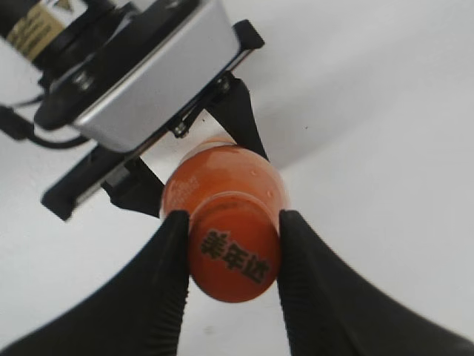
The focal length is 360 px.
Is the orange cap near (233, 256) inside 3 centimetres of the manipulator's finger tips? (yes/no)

Yes.

